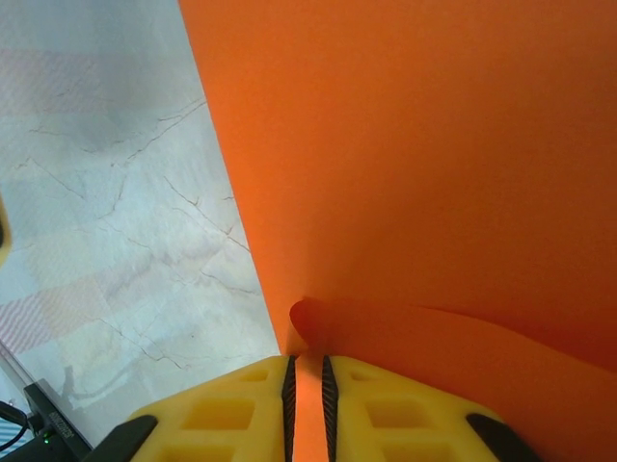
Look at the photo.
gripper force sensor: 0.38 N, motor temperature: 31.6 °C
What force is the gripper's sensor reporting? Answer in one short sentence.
The gripper force sensor reads 0.38 N.

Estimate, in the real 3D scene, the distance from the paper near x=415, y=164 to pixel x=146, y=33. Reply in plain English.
Measured point to point, the paper near x=415, y=164 and pixel x=146, y=33 are 84 mm apart.

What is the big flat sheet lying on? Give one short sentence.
The sheet is lying on a pale, marble-patterned surface.

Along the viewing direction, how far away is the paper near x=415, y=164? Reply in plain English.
Relative to the camera, the paper near x=415, y=164 sits at a depth of 65 mm.

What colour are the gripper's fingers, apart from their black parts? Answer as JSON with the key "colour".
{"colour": "yellow"}

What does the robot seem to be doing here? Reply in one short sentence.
It seems to be handling or folding a sheet of paper.

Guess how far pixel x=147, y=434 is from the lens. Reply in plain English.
The range from the camera to pixel x=147, y=434 is 59 mm.

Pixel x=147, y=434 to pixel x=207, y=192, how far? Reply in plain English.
Taking depth into account, pixel x=147, y=434 and pixel x=207, y=192 are 63 mm apart.

